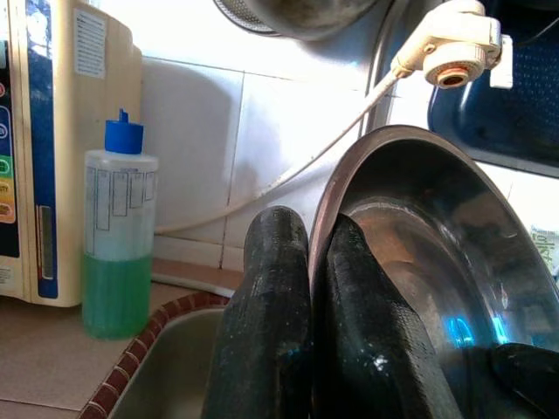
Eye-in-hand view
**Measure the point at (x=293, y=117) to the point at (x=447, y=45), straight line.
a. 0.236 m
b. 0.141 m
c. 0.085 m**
a.

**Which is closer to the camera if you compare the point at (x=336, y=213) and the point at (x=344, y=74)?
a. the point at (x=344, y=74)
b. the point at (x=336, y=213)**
b.

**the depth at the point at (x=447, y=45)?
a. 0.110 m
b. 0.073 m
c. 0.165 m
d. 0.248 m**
d.

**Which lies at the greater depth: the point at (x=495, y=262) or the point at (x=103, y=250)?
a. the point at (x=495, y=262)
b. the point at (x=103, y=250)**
b.

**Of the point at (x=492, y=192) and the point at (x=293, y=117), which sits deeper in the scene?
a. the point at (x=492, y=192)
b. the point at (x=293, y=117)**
b.

